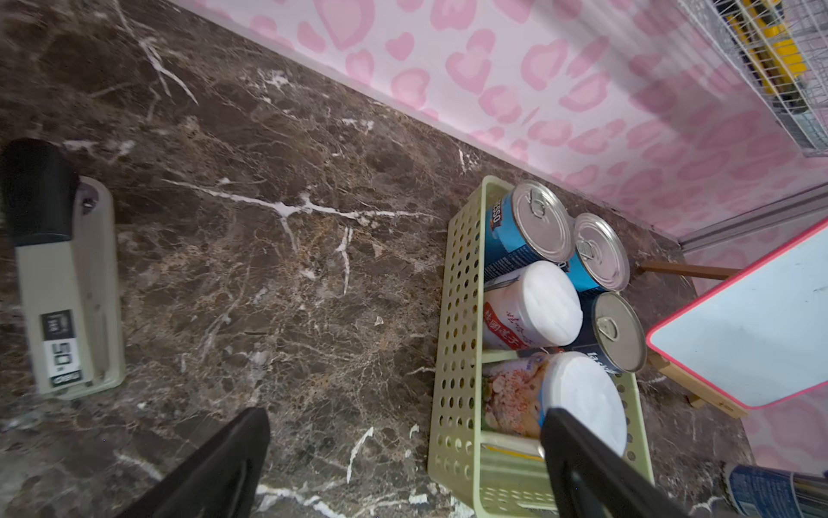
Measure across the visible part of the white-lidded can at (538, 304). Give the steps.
Physical span ~ 8.0 cm
Edges: (483, 309), (578, 301)
Span in pixels = sqrt((578 - 483)**2 + (309 - 301)**2) = 95 px
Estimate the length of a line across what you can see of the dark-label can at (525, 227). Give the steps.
Physical span ~ 9.4 cm
Edges: (485, 236), (570, 218)
Span in pixels = sqrt((570 - 485)**2 + (236 - 218)**2) = 87 px
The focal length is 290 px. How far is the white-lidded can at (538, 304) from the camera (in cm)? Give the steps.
Depth = focal length * physical span / span in pixels = 290 * 8.0 / 95 = 24.4 cm
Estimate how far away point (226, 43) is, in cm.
33.1
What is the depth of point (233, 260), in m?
0.258
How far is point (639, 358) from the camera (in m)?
0.288
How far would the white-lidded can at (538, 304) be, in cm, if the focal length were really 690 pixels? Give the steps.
Depth = focal length * physical span / span in pixels = 690 * 8.0 / 95 = 58.1 cm
